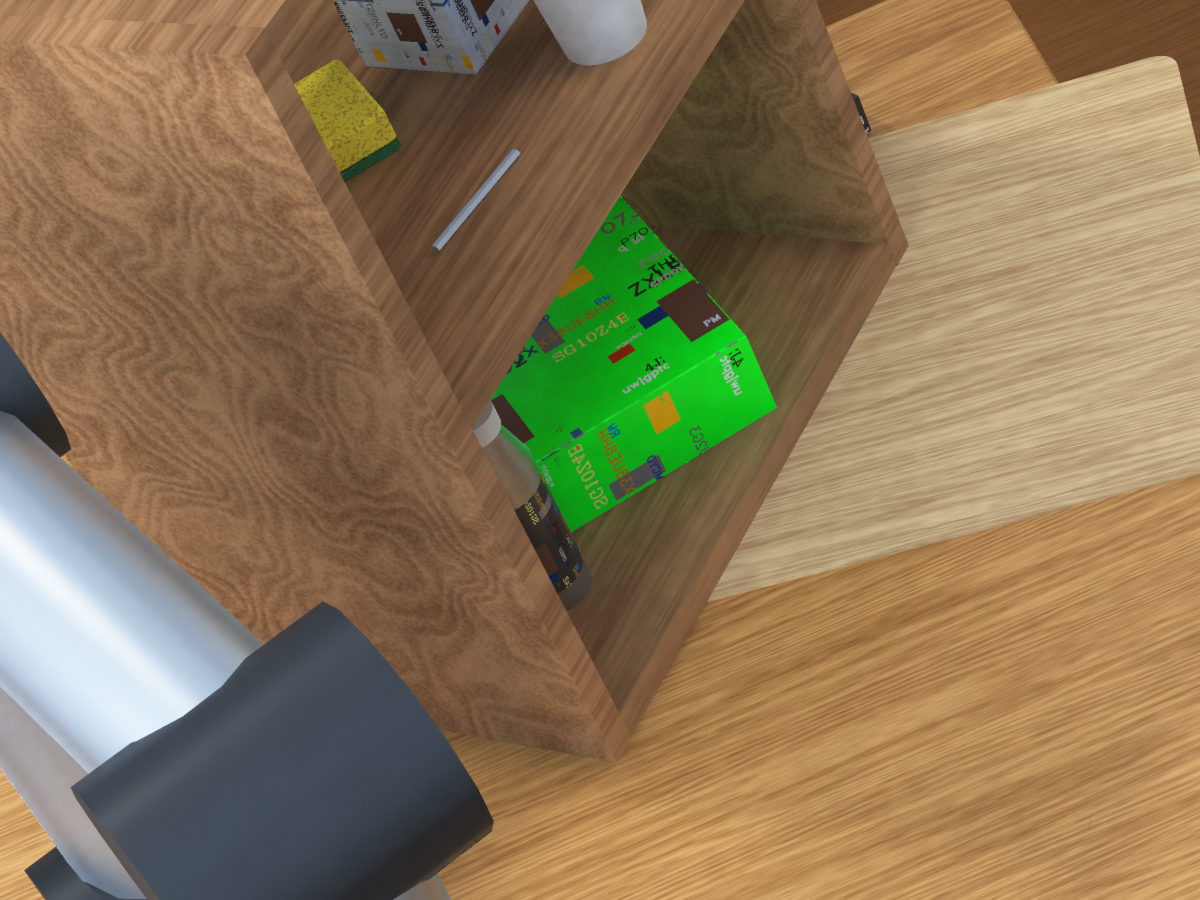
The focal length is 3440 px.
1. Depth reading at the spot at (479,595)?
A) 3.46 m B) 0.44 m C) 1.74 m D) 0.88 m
C)
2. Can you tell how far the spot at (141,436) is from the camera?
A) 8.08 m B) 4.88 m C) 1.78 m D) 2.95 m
C)
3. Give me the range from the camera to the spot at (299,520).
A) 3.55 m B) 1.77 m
B)
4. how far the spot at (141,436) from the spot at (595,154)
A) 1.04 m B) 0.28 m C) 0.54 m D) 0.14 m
B)
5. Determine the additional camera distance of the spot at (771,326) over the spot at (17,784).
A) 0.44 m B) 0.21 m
A)
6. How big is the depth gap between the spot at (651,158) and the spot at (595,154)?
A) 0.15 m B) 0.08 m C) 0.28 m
C)
